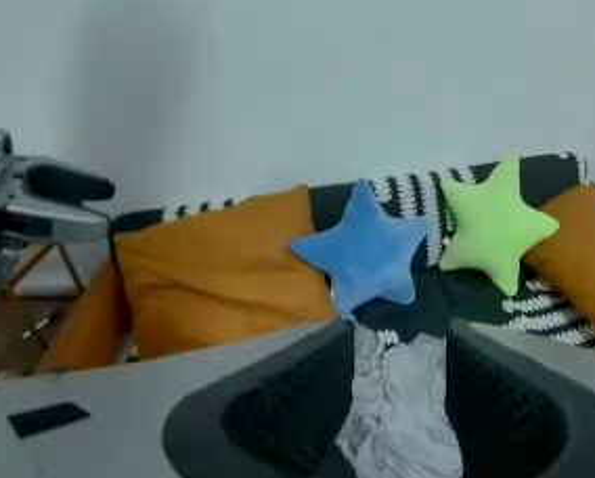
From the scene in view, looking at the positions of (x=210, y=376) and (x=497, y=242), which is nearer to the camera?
(x=210, y=376)

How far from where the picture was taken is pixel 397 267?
0.786 metres

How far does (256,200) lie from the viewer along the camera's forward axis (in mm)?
848

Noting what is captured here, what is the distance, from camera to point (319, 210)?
0.883 meters

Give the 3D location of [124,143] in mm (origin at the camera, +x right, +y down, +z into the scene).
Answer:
(-495, -243, 865)

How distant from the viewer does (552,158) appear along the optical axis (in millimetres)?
854

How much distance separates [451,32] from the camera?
67.0 cm

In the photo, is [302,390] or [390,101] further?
[390,101]

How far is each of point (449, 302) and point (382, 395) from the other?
1.047ft

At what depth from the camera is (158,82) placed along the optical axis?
774 mm

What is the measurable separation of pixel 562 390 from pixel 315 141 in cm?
85.6

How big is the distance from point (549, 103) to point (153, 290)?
1316 mm

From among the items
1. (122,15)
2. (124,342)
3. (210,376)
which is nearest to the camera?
(210,376)

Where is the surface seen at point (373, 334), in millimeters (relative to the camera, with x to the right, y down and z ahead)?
(182, 244, 794)

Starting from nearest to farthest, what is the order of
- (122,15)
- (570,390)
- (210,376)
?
(570,390) → (210,376) → (122,15)

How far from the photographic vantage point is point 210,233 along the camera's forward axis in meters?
0.841

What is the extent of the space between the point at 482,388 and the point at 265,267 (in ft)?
2.430

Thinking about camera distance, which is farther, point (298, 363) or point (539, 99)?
point (539, 99)

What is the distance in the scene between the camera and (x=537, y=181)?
83.8cm

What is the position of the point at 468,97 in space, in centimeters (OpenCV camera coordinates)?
(48.8, -40.6, 76.9)

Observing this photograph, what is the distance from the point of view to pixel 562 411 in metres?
0.050

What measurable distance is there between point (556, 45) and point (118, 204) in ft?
4.817

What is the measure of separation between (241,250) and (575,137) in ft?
3.885
